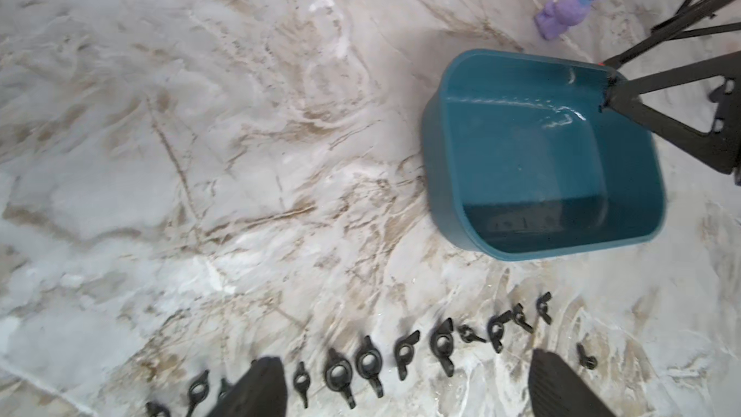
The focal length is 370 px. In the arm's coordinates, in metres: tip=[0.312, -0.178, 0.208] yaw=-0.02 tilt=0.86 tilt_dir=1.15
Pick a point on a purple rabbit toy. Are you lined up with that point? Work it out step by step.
Purple rabbit toy: pixel (565, 11)
Spot straight below the gripper: (296, 319)
Error right in the picture ~ 0.246 m
Error up in the picture ~ 0.285 m
Picture right, in the arm's axes = (cos(yaw), sin(yaw)) = (cos(-0.02), sin(-0.02)) = (1.000, -0.020)
Picture up, in the arm's axes = (-sin(yaw), cos(yaw)) = (0.020, 1.000)
Move = error right * picture right + error up * picture up = 0.246 * (1.000, -0.020) + 0.285 * (0.020, 1.000) = (0.252, 0.280) m
New position = tip + move = (0.312, -0.178) + (0.252, 0.280) = (0.564, 0.102) m
Length of the move = sqrt(0.252**2 + 0.280**2) = 0.377 m
Lined up (within 0.02 m)? 0.377 >= 0.02, so no
